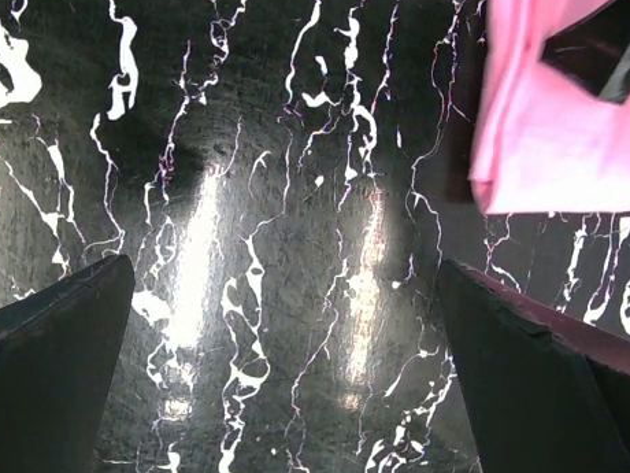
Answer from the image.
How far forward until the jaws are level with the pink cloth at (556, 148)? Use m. The pink cloth at (556, 148): 0.173 m.
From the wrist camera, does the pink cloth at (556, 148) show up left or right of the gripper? Should be right.
